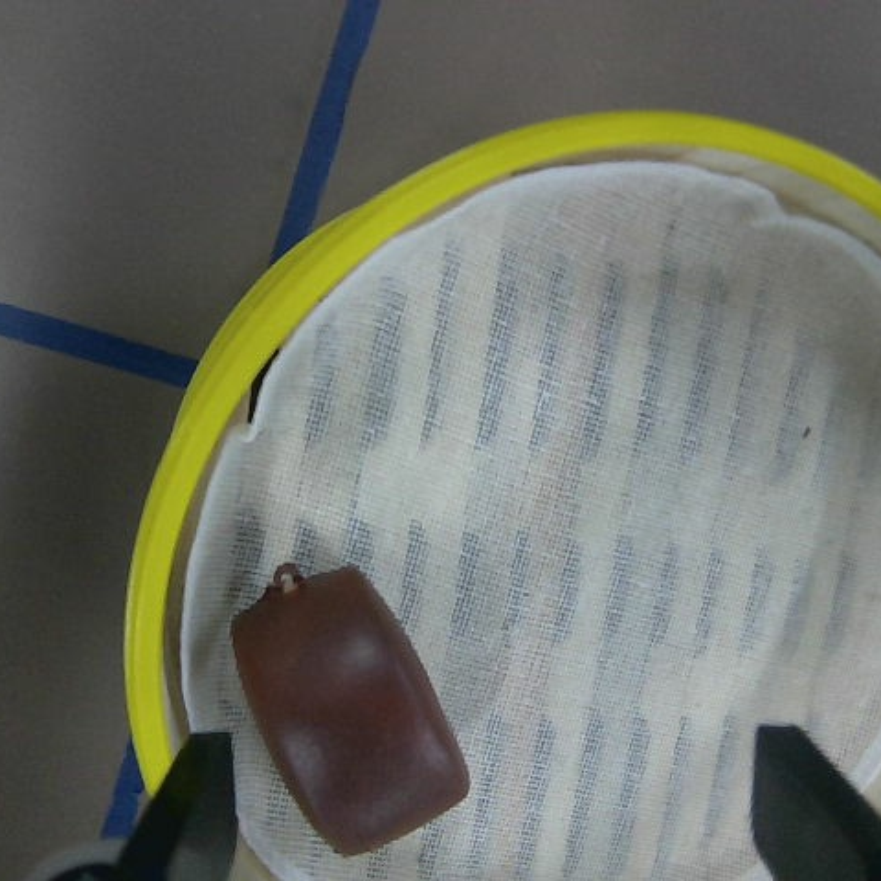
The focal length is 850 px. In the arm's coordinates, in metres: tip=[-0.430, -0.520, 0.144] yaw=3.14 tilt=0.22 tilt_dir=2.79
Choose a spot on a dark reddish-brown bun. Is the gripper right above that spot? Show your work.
Dark reddish-brown bun: at (347, 705)
Where the gripper would land: (422, 628)
Gap right in the picture ≈ -0.023 m
Gap up in the picture ≈ -0.001 m
Picture right, in the arm's axes = (cos(yaw), sin(yaw)) = (cos(3.14), sin(3.14)) = (-1.000, 0.002)
Picture up, in the arm's axes = (-sin(yaw), cos(yaw)) = (-0.002, -1.000)
Move = gap right * picture right + gap up * picture up = -0.023 * (-1.000, 0.002) + (-0.001) * (-0.002, -1.000) = (0.023, 0.001) m
Goal = tip + move = (-0.430, -0.520) + (0.023, 0.001) = (-0.407, -0.519) m
Distance to move = sqrt(0.023^2 + 0.001^2) = 0.023 m
Lined up (within 0.02 m)? 0.023 >= 0.02, so no
